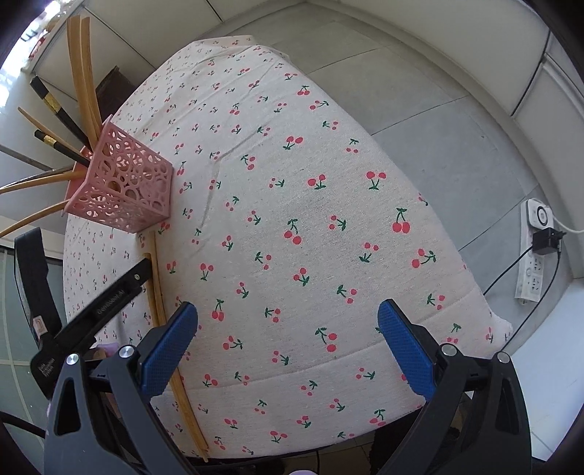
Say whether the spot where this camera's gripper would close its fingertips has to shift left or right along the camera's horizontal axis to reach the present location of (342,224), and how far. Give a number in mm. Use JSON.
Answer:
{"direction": "right", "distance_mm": 36}

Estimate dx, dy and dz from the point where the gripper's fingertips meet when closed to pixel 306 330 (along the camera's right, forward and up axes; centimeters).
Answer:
(1.2, 1.7, -2.4)

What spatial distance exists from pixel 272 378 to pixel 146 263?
0.533ft

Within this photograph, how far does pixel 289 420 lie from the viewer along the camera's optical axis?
0.443 feet

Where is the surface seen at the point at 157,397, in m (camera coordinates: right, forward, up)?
(-0.150, 0.178, -0.179)

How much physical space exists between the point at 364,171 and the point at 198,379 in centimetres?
22.5

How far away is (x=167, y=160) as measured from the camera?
0.712 feet

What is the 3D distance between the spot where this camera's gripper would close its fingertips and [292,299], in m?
0.025

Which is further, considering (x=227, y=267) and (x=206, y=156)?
(x=206, y=156)

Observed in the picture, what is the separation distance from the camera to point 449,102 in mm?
380

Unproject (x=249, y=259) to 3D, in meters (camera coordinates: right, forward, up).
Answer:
(-0.030, 0.171, -0.014)

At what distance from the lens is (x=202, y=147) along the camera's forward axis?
213 millimetres

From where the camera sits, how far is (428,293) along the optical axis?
4.89 inches

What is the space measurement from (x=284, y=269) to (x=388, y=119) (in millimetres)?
464

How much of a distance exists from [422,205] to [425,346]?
0.340ft

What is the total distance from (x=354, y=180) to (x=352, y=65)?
0.584 m

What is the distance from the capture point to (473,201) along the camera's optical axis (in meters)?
0.338

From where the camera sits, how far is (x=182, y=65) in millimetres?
285

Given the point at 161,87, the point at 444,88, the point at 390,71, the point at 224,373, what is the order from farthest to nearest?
the point at 390,71
the point at 444,88
the point at 161,87
the point at 224,373

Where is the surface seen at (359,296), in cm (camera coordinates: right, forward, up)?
(4.7, 14.0, -3.6)

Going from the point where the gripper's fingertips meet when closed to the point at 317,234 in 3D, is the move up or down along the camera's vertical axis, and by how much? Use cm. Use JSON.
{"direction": "up", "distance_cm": 4.1}

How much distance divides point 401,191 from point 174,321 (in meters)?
0.160

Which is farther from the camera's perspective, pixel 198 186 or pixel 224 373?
pixel 198 186

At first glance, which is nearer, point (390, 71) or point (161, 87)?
point (161, 87)

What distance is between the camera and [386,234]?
141 millimetres

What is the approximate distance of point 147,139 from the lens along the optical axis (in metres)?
0.261

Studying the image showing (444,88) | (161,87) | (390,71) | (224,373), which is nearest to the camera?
(224,373)
